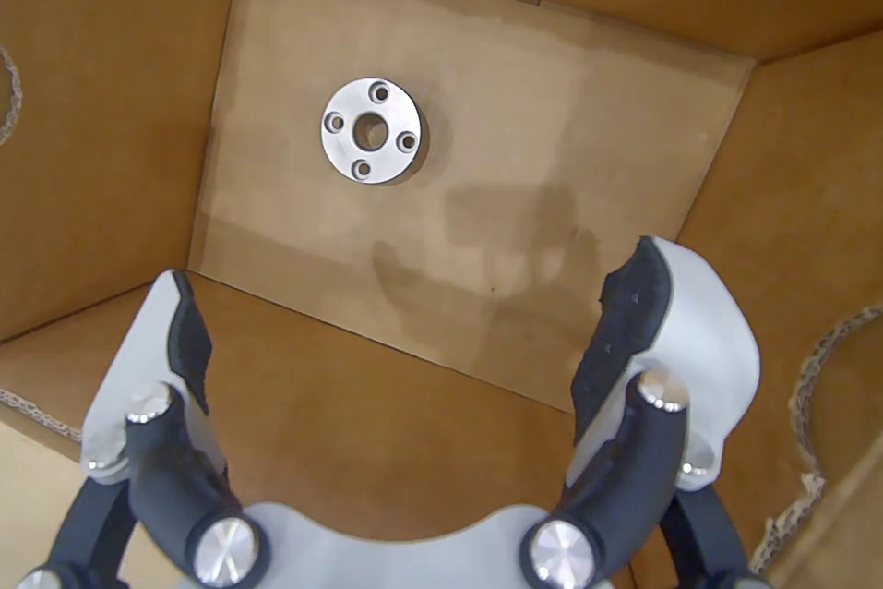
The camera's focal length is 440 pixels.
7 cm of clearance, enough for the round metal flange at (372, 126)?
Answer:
yep
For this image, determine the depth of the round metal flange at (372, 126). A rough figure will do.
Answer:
10 in
